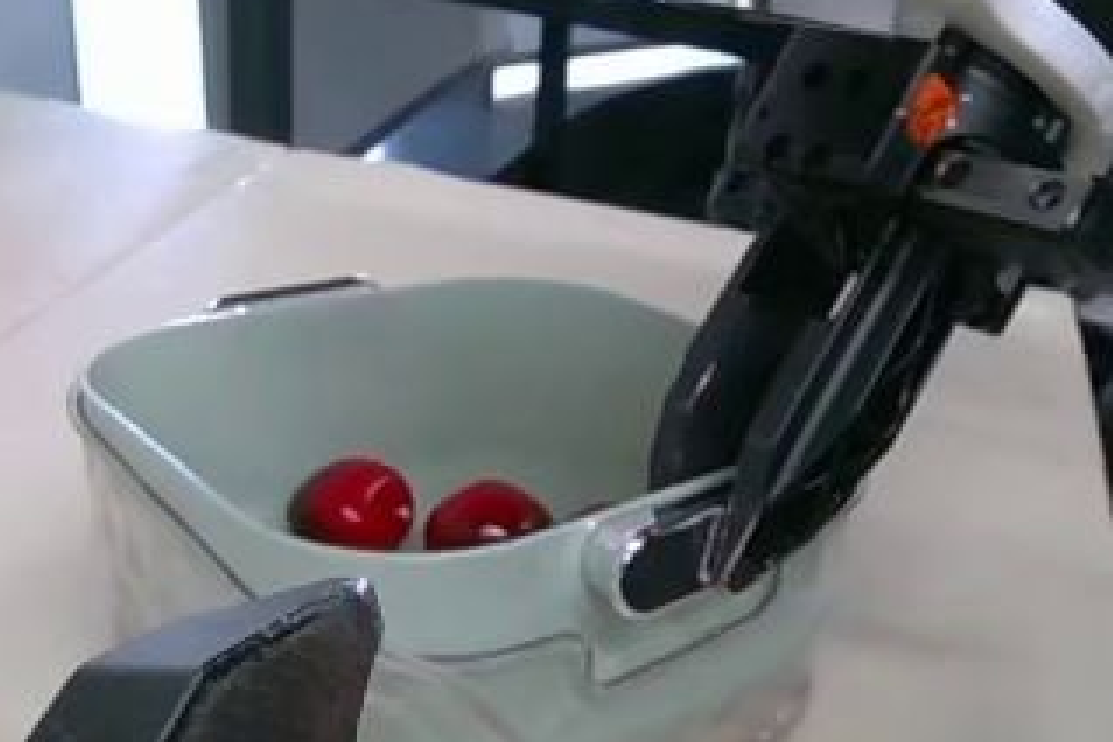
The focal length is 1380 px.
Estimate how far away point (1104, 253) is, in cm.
23.6
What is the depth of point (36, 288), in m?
0.519
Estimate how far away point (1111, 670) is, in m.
0.412
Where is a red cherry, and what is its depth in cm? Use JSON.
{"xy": [351, 505], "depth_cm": 32.7}
